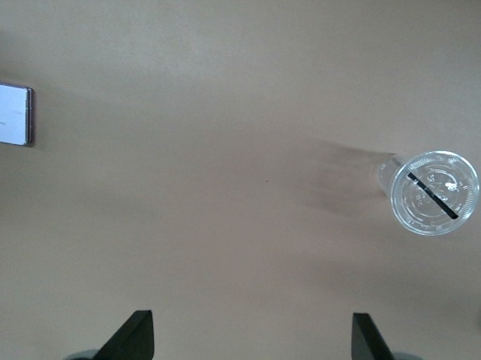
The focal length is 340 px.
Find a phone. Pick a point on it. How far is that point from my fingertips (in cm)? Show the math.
Where the fingertips would meet: at (256, 321), depth ≈ 16.4 cm
Phone: at (15, 109), depth ≈ 49.5 cm
Ahead = object depth − fingertip depth = 49.5 − 16.4 = 33.1 cm
Right of the fingertips ≈ -37.8 cm
Down from the fingertips ≈ -19.0 cm
Distance = √(ahead² + right² + down²) = √(33.1² + (-37.8)² + (-19.0)²) = 53.7 cm
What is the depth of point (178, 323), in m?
0.585
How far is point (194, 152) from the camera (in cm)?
51.6
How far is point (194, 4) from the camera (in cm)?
47.0
